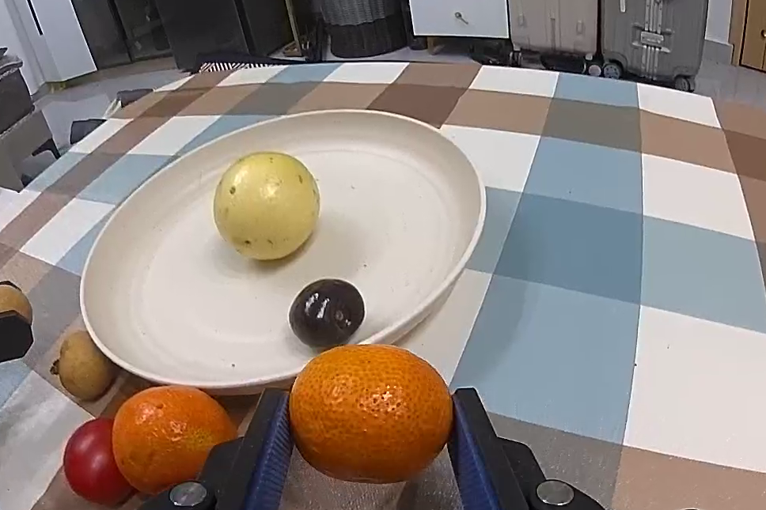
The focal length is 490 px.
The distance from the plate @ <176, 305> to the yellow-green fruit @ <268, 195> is three inches.
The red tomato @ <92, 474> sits six inches from the camera.
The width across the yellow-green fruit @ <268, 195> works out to two inches.
